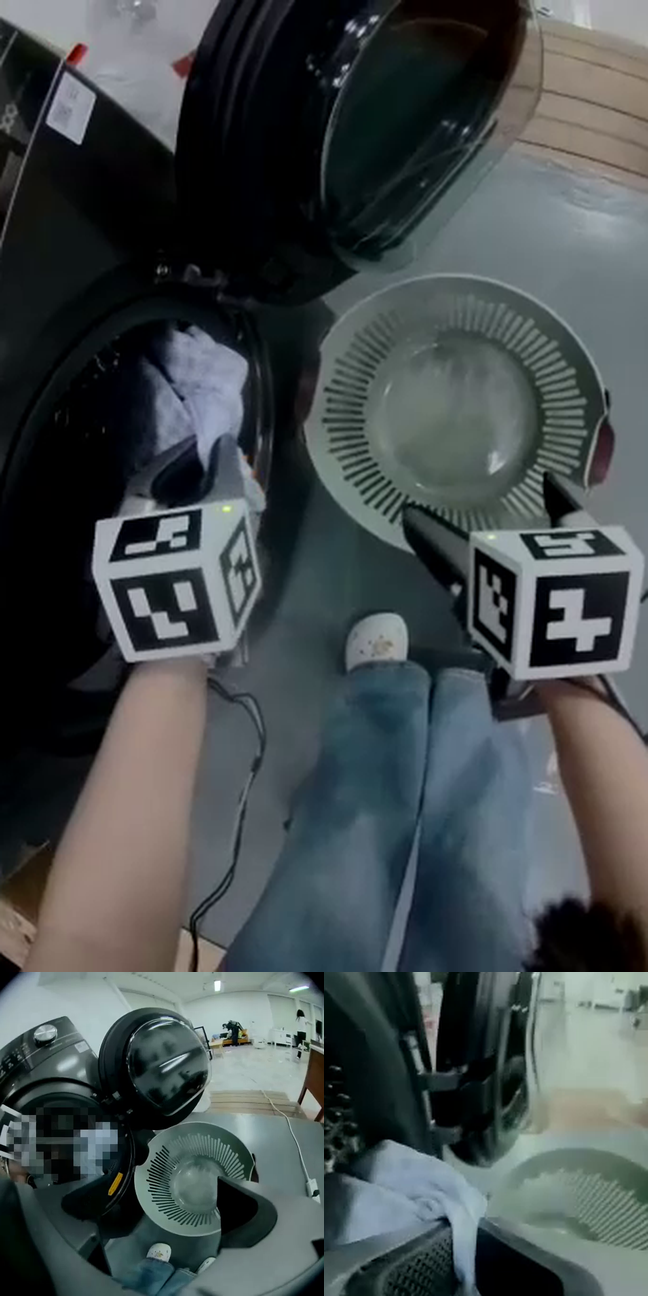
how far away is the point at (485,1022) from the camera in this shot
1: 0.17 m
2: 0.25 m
1
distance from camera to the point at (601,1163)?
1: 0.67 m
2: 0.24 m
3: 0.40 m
3
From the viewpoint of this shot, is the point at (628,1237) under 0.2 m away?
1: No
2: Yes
1
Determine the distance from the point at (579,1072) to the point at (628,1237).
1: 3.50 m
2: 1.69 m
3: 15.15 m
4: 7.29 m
2
